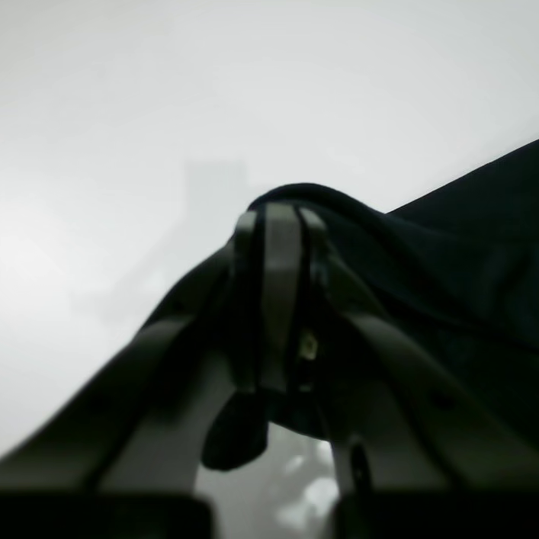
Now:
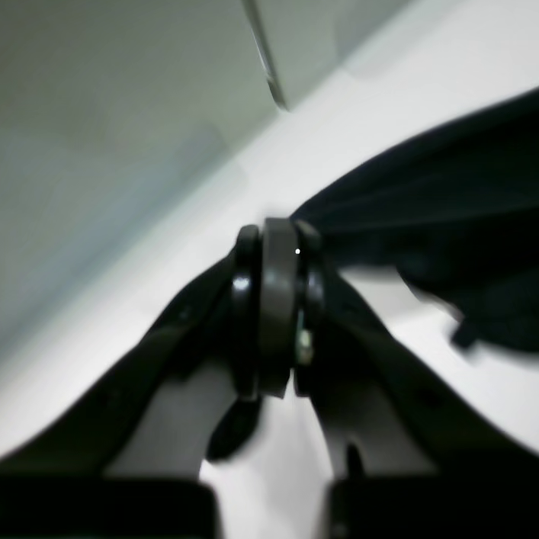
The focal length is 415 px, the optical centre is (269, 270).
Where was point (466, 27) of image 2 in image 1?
out of view
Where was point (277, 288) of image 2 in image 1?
moved
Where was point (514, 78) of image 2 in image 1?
out of view
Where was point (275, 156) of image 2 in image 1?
out of view
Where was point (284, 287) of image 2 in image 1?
moved
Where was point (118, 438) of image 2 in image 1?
on the gripper
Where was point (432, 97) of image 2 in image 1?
out of view
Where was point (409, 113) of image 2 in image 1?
out of view
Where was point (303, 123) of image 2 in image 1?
out of view
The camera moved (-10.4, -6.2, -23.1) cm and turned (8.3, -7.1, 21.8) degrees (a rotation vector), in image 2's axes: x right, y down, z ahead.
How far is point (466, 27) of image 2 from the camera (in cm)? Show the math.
In image 1: out of view, so can't triangulate
Depth by eye ≈ 31.9 cm
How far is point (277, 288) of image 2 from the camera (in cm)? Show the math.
In image 1: it moved, so can't triangulate
Depth by eye ≈ 9.4 cm
